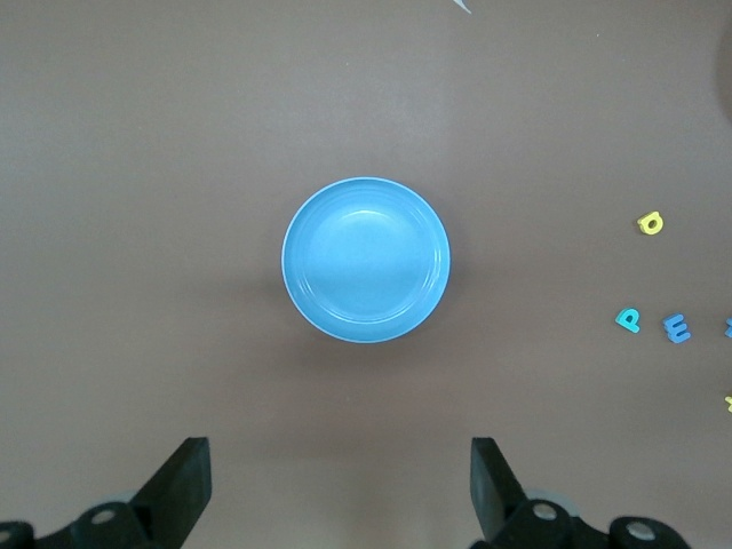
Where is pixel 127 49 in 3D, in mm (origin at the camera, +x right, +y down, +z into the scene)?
(-271, -257, 491)

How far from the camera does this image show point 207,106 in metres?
0.505

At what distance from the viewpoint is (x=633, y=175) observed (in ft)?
1.743

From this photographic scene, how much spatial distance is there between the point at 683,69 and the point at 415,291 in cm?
40.1

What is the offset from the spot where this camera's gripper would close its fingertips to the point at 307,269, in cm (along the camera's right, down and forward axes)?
(-6.5, -7.4, 36.9)

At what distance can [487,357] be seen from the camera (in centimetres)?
57.4

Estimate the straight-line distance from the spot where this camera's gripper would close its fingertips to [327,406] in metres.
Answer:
0.433

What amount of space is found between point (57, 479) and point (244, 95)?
22.20 inches

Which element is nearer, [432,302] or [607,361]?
[432,302]

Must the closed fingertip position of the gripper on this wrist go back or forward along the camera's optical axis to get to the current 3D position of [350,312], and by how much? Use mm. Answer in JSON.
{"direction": "forward", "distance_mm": 384}

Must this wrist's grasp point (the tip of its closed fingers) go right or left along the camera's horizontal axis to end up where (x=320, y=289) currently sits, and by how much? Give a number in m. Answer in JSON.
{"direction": "left", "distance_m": 0.049}

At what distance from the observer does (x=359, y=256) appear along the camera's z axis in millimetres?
537

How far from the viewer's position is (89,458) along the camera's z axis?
590mm

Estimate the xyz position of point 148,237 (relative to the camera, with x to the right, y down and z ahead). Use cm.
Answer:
(-26.8, -5.1, 53.3)

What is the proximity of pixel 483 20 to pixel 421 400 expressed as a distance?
0.464 metres

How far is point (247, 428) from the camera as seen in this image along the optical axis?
23.07 inches

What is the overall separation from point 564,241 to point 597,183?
7.9 cm

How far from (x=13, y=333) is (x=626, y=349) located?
785mm

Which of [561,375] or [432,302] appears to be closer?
[432,302]

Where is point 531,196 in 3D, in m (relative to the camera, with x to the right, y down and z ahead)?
(0.195, -0.101, 0.534)

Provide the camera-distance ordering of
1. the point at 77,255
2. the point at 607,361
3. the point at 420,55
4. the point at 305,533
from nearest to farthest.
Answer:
1. the point at 420,55
2. the point at 77,255
3. the point at 607,361
4. the point at 305,533

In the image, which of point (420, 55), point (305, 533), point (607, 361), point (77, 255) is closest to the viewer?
point (420, 55)

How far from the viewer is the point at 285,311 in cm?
55.5

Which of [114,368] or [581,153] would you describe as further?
[114,368]

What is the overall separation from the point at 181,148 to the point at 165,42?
0.114 meters

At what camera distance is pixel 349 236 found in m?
0.532

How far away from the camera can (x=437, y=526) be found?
62.3 cm
